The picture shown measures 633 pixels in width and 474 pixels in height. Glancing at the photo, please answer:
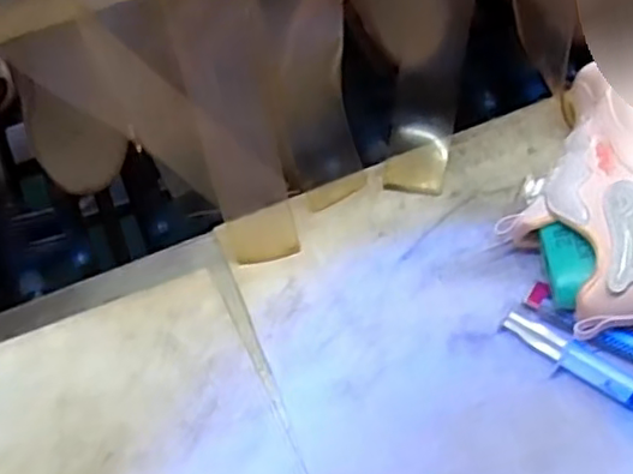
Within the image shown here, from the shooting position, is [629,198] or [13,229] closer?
[629,198]

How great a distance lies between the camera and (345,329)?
18.77 inches

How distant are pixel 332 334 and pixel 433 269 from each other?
8.0cm

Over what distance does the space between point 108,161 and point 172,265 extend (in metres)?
0.120

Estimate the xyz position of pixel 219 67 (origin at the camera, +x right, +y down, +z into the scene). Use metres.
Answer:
(-0.050, -0.089, 0.412)

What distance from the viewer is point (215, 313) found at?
0.494m

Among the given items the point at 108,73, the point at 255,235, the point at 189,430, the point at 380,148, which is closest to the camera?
the point at 108,73

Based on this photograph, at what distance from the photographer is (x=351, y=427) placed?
444 mm

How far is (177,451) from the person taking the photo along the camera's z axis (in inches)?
17.69

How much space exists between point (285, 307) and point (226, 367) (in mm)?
54

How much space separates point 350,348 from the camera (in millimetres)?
469

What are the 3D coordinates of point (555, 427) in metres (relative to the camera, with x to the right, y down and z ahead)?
(0.143, 0.114, 0.426)

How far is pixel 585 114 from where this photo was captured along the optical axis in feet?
1.555

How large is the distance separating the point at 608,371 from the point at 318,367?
178mm

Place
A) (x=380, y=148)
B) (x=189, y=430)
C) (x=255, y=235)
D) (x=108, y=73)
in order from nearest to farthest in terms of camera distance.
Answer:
(x=108, y=73)
(x=189, y=430)
(x=255, y=235)
(x=380, y=148)

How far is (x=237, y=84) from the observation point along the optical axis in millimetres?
425

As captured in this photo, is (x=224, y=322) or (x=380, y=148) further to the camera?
(x=380, y=148)

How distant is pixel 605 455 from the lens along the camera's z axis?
415 mm

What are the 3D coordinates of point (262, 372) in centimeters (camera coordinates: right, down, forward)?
(-3.3, 8.6, 46.8)

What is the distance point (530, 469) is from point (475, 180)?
206 mm

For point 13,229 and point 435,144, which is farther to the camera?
point 13,229

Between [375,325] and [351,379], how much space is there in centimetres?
3.9

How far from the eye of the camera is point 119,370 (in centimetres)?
48.2
